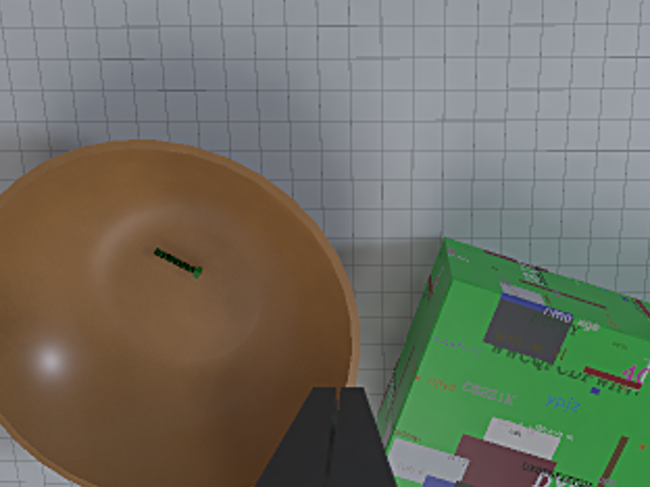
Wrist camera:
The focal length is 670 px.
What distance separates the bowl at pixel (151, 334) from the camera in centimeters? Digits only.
27.7
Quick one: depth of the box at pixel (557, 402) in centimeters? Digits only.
22.9
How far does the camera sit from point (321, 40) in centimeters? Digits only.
23.4
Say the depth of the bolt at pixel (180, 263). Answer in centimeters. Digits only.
26.2
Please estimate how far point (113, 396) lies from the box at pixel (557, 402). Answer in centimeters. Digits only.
17.0
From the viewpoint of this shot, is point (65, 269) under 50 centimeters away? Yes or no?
yes
